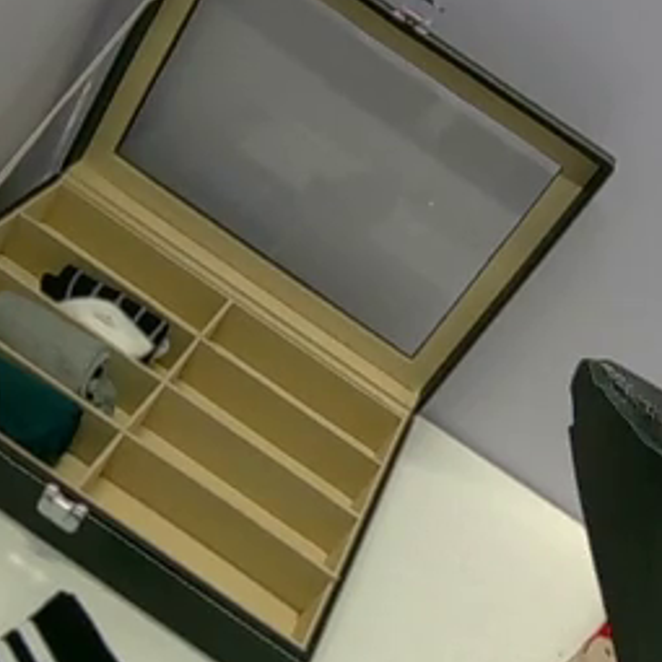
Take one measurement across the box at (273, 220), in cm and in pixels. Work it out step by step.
Real size ~ 41.0 cm
Endpoints: (45, 536), (420, 19)
Size in pixels = sqrt((420 - 45)**2 + (536 - 19)**2) = 639 px
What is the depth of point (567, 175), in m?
0.706
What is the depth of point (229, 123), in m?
0.800
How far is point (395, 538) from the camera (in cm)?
75.1
